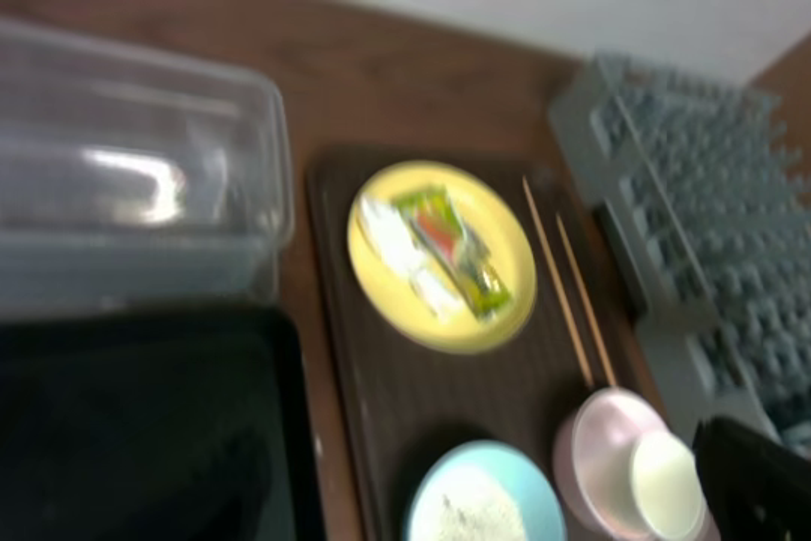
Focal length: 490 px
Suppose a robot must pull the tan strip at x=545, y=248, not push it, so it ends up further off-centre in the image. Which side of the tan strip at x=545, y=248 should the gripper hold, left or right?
right
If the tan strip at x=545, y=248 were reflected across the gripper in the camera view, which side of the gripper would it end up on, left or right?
left
